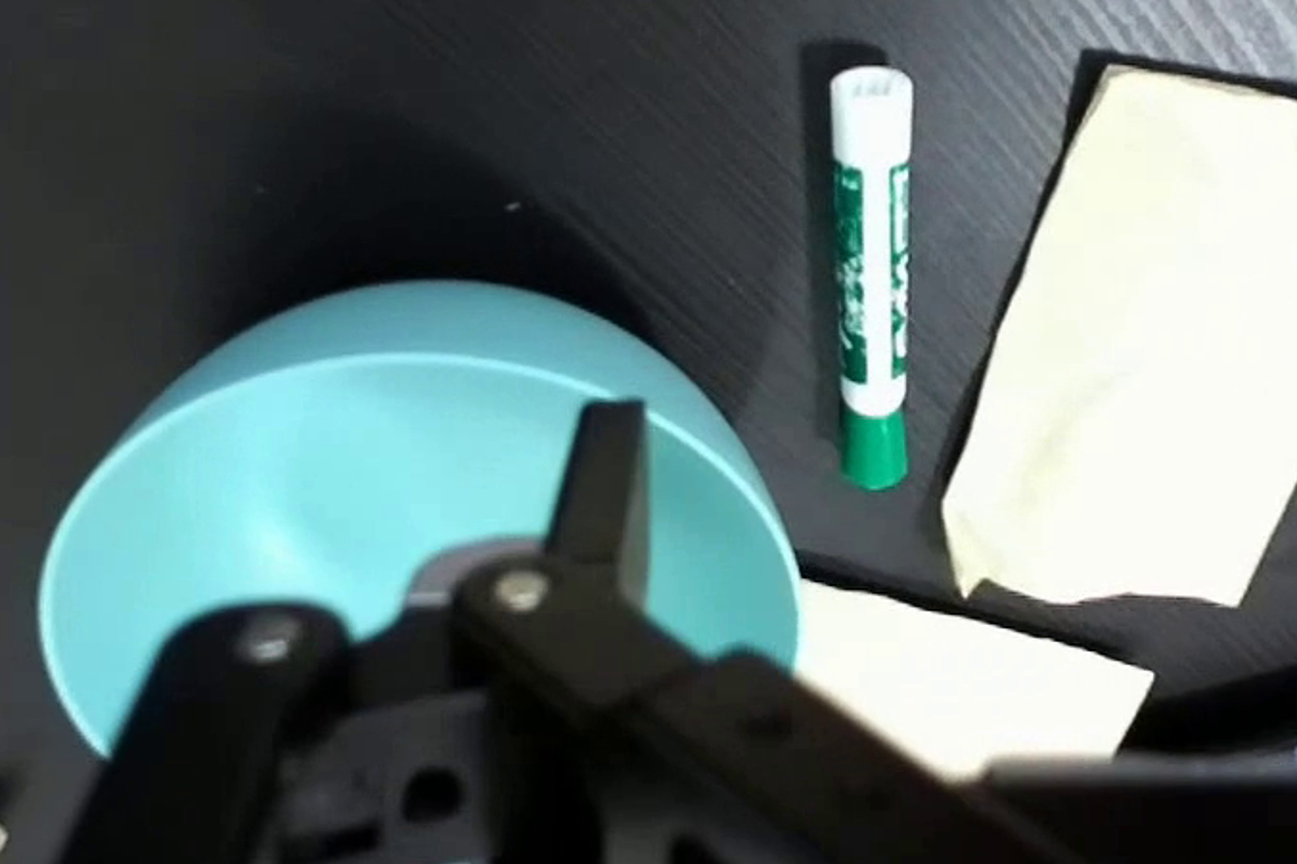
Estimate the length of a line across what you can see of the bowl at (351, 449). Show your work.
Real size ≈ 14.7 cm
Edges: (51, 544), (746, 454)
Size in pixels = sqrt((746 - 51)^2 + (544 - 454)^2) = 701 px
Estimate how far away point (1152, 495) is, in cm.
41.2
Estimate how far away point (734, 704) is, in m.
0.094
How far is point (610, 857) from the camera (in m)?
0.098
